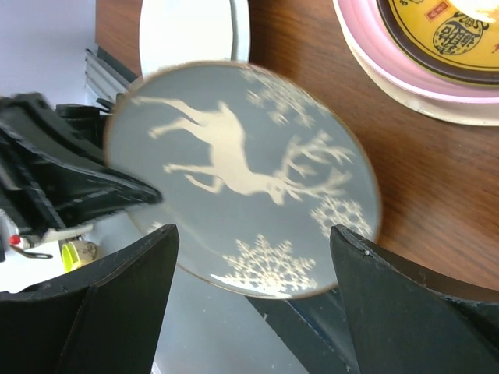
To line the gripper up with the white reindeer at (217, 128), it needs to move 1.0 inches left.
The gripper's remaining advance to be level with the yellow patterned plate at (449, 37) is 3.4 inches.
Counting only the direction the gripper points, the pink plate at (359, 17) is ahead of the jaw tips by 5.2 inches.
With respect to the gripper tips, the lateral displacement of the pink plate at (359, 17) is 2.7 inches right.
